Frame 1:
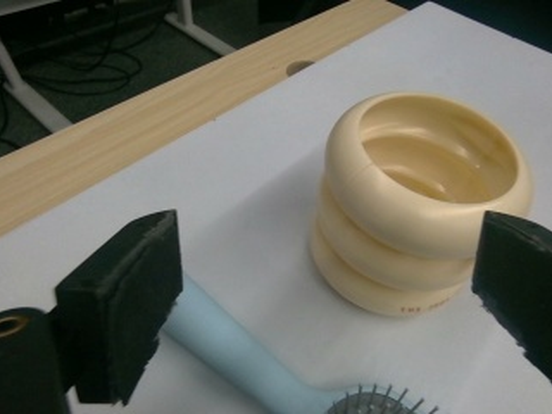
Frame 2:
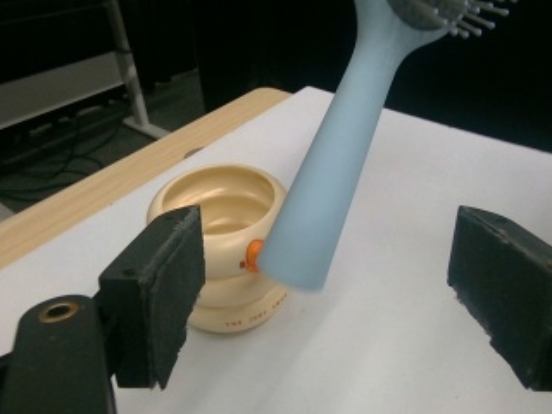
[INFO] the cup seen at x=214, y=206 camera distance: 30 centimetres
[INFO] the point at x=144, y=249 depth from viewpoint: 8 centimetres
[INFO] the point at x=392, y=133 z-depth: 53 centimetres
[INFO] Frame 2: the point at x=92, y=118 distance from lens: 203 centimetres
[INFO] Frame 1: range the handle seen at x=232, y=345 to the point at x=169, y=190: 13 centimetres
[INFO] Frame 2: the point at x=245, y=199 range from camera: 30 centimetres
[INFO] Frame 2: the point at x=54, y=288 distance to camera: 33 centimetres
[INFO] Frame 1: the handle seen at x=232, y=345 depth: 19 centimetres
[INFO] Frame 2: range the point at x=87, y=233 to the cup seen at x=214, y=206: 16 centimetres
